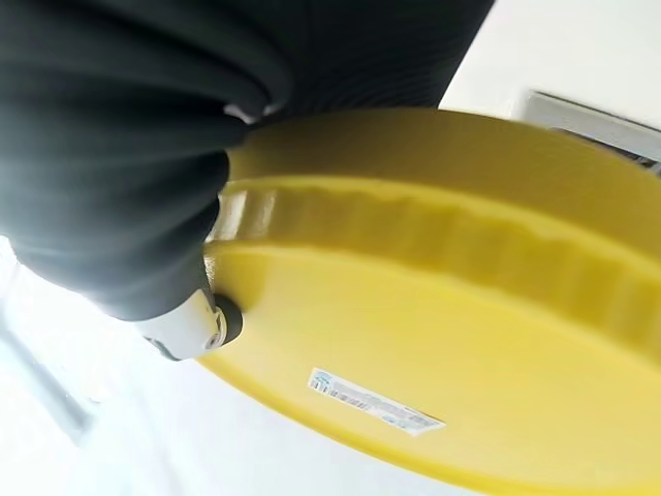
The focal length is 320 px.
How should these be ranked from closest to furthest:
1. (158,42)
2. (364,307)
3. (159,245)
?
(158,42) < (159,245) < (364,307)

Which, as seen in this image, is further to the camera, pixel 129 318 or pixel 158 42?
pixel 129 318

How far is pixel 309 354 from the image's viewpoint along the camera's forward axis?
0.14m

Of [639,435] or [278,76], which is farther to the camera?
[639,435]

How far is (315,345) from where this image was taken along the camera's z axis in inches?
5.05

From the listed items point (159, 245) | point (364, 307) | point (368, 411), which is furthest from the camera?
point (368, 411)

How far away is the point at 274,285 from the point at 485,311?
2.39 inches

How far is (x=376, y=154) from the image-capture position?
62mm

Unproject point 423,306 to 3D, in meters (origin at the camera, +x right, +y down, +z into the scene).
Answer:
(0.031, 0.012, 0.092)

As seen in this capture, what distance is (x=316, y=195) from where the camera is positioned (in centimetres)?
6.4

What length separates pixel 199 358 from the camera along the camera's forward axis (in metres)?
0.17

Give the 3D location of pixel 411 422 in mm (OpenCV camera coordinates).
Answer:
(47, 76, 157)

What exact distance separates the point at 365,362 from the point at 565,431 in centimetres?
7.5

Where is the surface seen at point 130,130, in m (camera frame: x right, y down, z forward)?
(-0.025, -0.018, 0.045)

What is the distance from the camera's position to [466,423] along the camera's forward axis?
0.14 m

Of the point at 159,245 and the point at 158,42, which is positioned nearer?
the point at 158,42

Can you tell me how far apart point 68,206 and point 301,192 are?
0.128 feet

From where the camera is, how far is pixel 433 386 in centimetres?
12.6

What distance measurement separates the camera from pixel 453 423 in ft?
0.47

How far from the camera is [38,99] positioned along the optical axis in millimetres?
39

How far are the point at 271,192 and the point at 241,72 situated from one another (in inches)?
0.92
